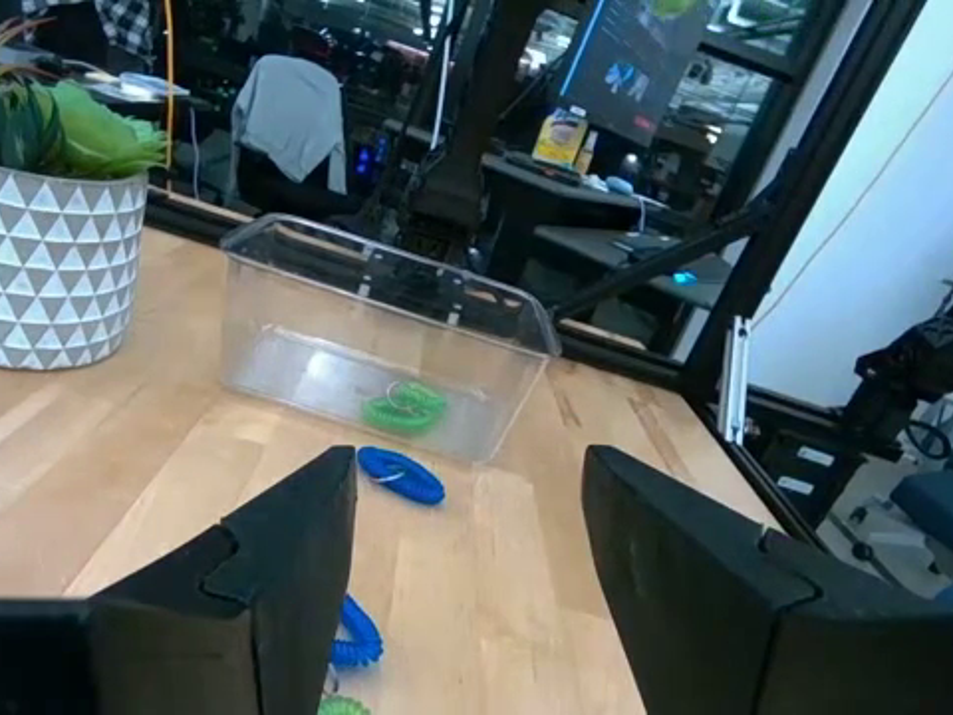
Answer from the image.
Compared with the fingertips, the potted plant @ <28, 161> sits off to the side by 0.23 meters to the left.
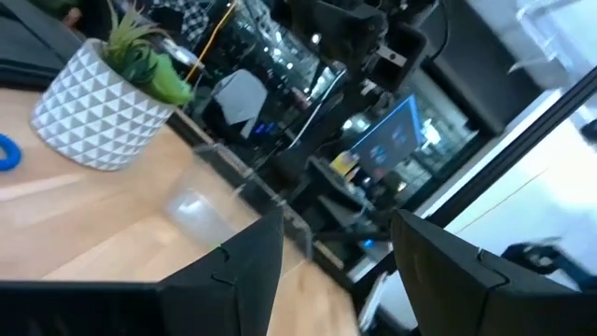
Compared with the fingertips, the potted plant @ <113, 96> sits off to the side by 0.24 meters to the left.
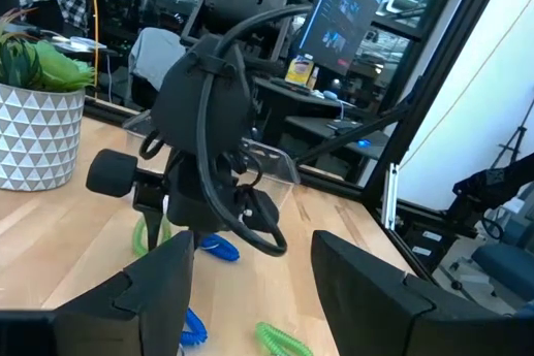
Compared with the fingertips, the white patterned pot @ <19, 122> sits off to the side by 0.24 meters to the left.
